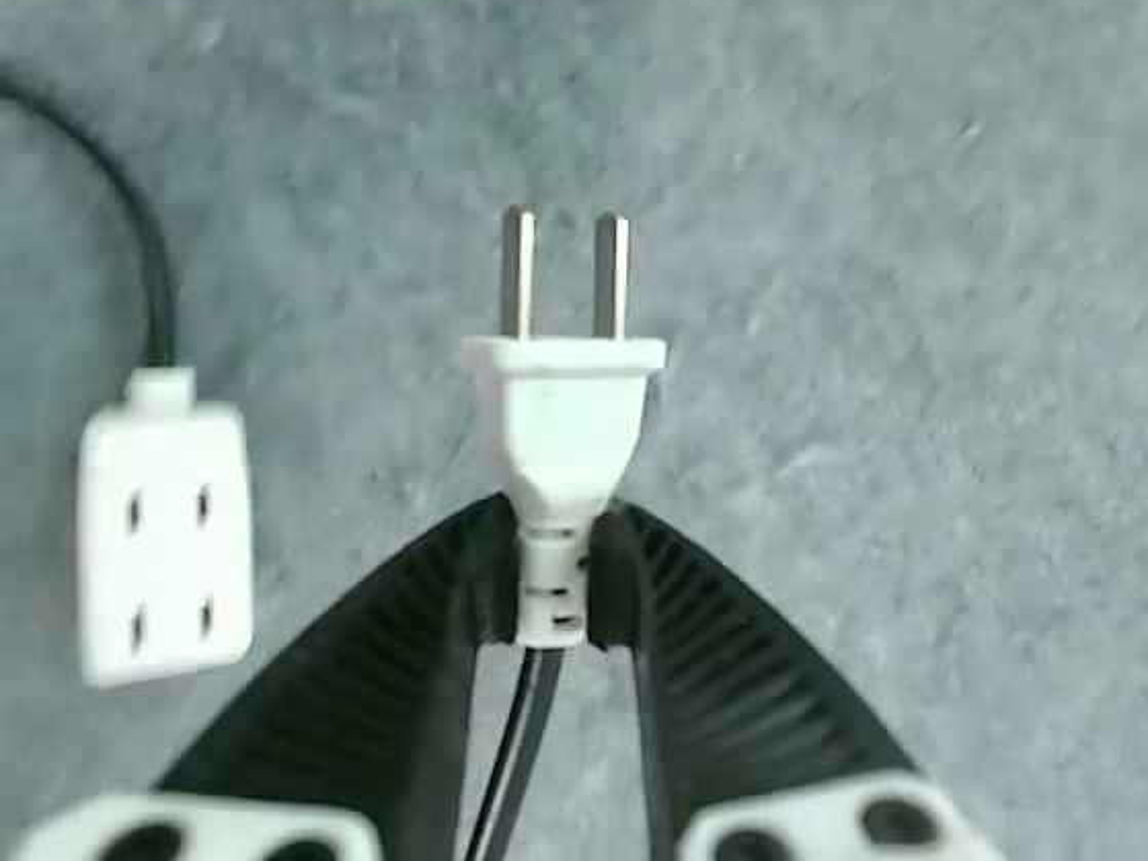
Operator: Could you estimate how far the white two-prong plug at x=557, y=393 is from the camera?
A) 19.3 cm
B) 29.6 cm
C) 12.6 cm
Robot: C
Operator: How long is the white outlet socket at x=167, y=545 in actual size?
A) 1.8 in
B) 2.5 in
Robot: B
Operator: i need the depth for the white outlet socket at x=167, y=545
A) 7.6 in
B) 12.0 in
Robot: A
